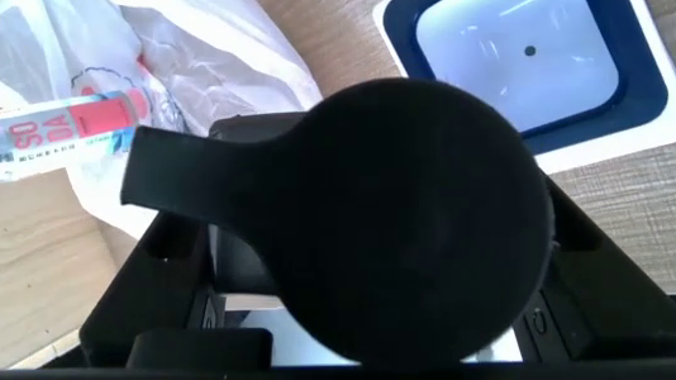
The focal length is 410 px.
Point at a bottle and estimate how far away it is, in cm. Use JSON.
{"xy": [12, 145], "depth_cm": 32.1}
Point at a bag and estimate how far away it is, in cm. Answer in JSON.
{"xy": [122, 17], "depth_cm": 42.5}
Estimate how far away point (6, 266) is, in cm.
53.7
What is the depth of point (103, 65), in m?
0.427
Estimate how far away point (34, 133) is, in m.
0.331
